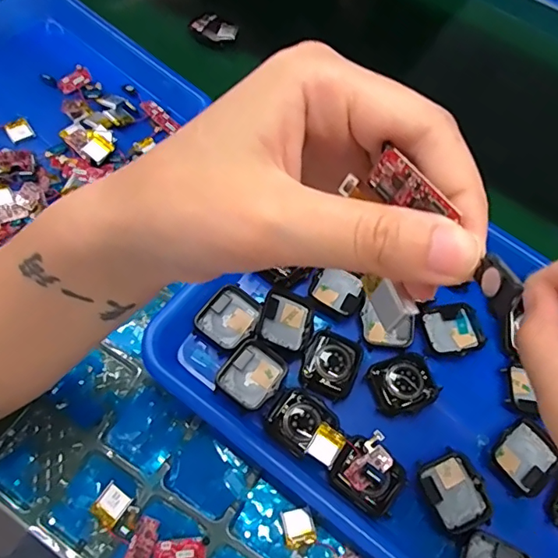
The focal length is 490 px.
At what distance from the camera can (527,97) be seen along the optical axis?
128.6 centimetres

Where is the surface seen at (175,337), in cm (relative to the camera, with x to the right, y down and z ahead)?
(-6.8, 3.8, 32.7)

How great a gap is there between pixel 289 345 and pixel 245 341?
3.1cm

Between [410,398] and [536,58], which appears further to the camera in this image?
[536,58]

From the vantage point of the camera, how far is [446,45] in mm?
1162

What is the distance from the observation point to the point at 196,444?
0.322 meters

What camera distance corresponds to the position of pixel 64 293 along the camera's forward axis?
0.188 metres

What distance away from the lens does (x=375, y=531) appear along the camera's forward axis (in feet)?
0.974

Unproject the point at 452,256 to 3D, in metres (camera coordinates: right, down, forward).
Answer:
(0.043, -0.005, 0.122)

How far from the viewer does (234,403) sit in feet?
1.054

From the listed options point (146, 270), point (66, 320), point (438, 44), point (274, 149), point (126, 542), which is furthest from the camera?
point (438, 44)

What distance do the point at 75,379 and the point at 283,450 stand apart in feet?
0.488

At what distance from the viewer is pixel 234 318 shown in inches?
13.77

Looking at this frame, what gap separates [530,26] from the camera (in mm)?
1129

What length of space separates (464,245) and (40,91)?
548 millimetres

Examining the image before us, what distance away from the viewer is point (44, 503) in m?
0.305

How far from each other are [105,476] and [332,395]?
0.152 metres

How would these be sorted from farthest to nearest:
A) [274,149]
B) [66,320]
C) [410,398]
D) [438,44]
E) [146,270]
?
[438,44], [410,398], [66,320], [146,270], [274,149]

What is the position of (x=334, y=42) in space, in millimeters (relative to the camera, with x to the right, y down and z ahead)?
(124, -526, 1100)

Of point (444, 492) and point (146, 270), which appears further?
point (444, 492)

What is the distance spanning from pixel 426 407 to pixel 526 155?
4.357 feet

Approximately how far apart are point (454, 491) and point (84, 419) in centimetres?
24.4
